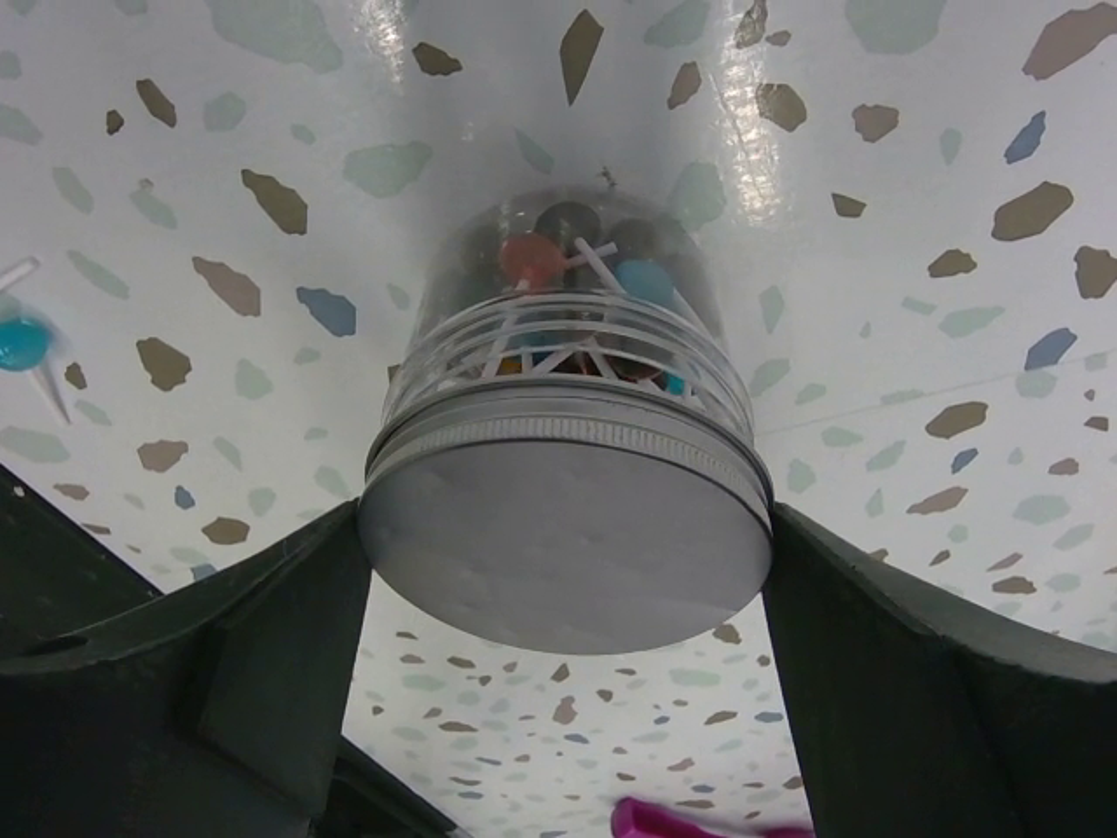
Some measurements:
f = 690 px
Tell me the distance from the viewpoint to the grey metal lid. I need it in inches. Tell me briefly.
That's 4.7 inches.
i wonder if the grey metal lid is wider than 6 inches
No.
